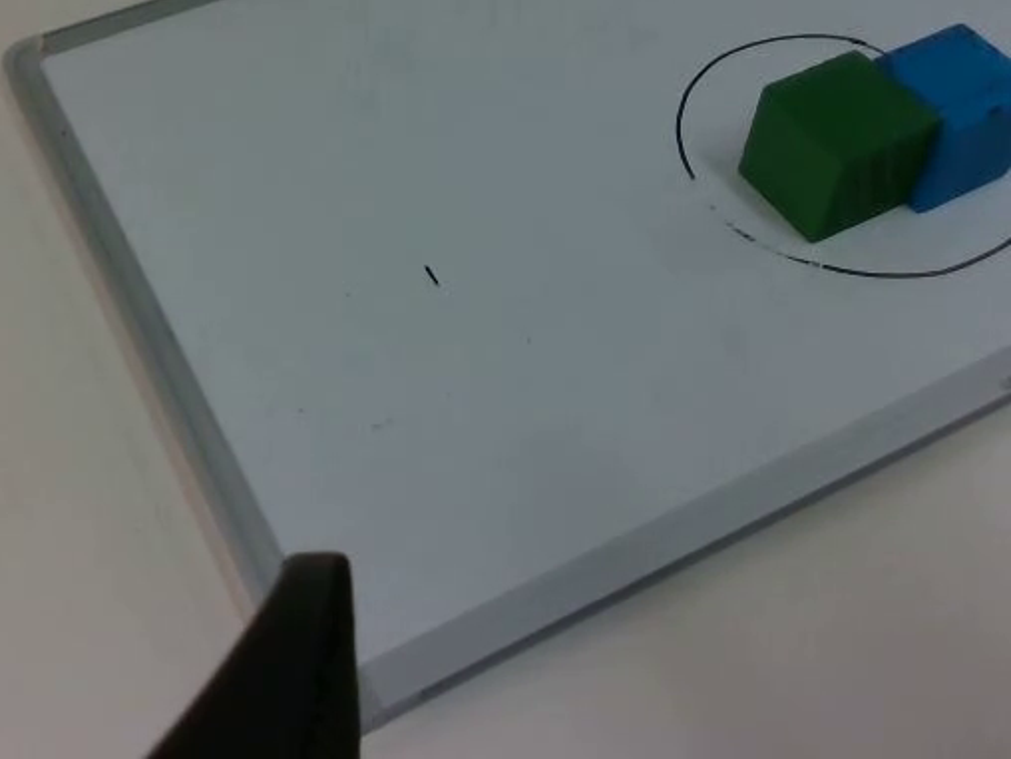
- If the photo were rotated 90 degrees clockwise, which would be further left: the circle or the blue cube seen at 952,70?
= the circle
- Suppose the robot wants the circle to leave its view as fast as possible. Should it rotate the camera left or right?
= left
